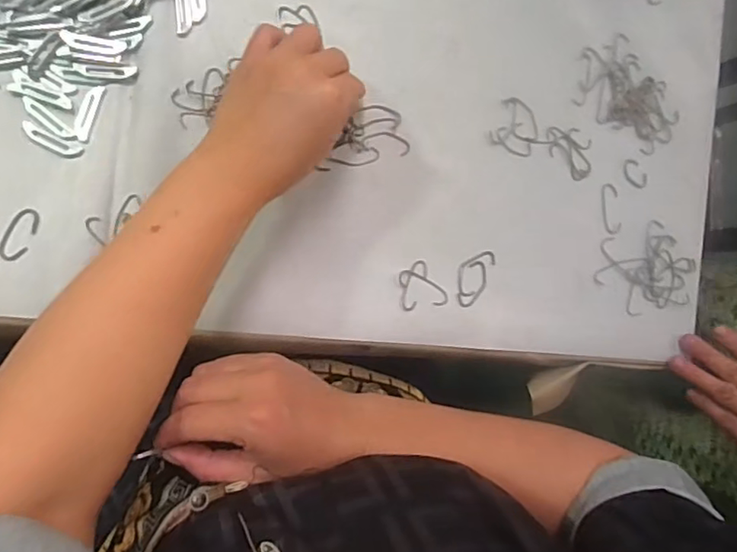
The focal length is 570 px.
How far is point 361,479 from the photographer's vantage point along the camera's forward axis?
0.306m

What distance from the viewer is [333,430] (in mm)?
340

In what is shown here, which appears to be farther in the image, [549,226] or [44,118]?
[549,226]

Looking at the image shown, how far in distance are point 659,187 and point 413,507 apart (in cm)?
34.2

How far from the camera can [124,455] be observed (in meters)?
0.300

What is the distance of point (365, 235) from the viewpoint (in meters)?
0.436

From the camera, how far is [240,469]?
0.333 m

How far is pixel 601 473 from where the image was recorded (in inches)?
14.10

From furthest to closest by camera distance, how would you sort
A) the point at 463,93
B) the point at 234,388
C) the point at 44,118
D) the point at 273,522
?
the point at 463,93
the point at 44,118
the point at 234,388
the point at 273,522

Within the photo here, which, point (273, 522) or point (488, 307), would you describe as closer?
point (273, 522)

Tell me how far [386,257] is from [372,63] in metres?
0.151

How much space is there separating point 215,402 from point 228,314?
110mm

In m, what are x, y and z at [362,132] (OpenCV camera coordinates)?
(-0.005, -0.110, 0.435)

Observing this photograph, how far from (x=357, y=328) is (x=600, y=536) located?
211mm

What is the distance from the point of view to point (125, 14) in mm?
403

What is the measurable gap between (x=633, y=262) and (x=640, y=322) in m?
0.050

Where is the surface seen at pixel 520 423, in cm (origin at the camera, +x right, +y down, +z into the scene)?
(10.5, 10.3, 39.1)

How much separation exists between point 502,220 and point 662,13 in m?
0.222

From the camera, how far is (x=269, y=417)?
31.1 centimetres

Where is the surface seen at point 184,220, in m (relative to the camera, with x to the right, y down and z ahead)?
(-0.101, -0.030, 0.316)

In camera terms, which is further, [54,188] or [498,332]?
[498,332]

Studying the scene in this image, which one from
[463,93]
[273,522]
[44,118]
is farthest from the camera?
[463,93]

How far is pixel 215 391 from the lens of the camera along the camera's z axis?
0.322 meters
